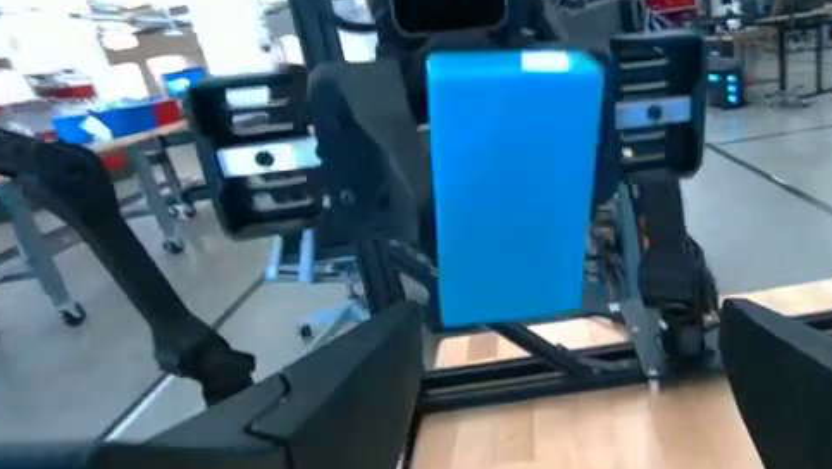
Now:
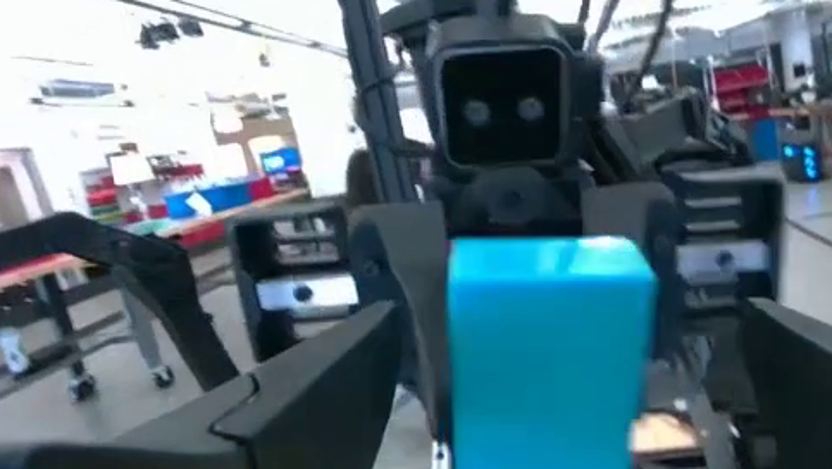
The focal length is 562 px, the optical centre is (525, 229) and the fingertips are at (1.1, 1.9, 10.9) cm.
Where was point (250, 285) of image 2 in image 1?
[210, 152]
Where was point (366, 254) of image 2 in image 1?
[327, 109]
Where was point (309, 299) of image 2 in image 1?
[270, 164]
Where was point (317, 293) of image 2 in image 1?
[278, 158]
